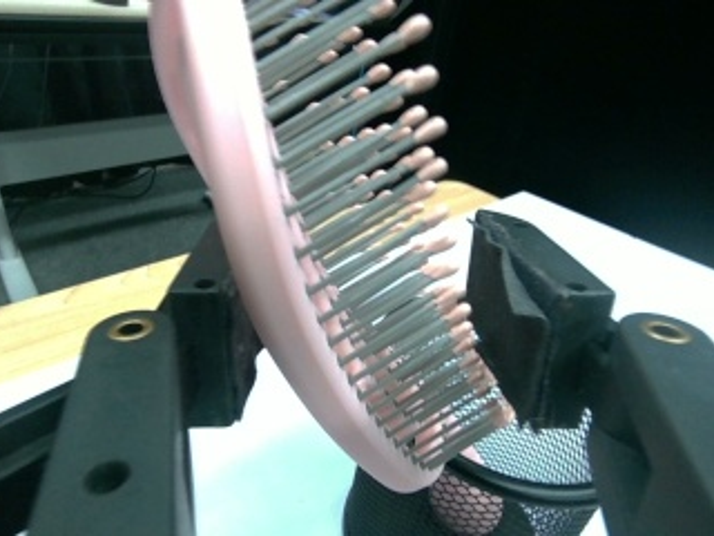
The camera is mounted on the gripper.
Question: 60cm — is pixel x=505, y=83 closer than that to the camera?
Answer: No.

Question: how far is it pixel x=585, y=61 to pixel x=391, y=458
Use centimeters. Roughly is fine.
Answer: 119

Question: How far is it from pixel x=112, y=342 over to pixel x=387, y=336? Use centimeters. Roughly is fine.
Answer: 4

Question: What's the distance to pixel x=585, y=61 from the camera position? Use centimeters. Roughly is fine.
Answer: 106

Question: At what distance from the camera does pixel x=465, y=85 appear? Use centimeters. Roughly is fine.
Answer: 132

